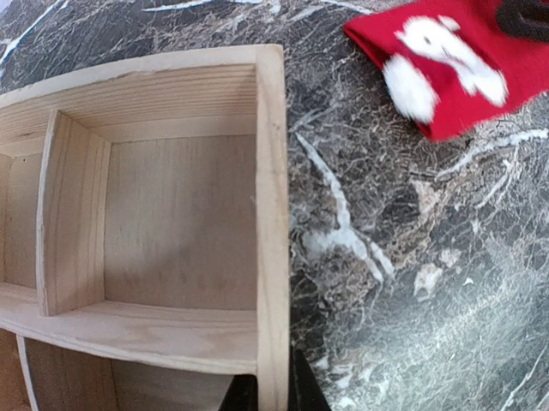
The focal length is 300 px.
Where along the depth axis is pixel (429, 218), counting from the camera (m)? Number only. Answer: 0.113
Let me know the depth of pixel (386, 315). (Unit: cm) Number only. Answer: 11.0
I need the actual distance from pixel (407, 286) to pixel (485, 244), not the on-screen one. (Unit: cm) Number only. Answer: 4.5
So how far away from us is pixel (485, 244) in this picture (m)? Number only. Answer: 0.109
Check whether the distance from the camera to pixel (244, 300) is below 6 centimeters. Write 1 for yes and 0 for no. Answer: 0
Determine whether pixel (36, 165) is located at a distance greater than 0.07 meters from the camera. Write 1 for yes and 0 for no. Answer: 1
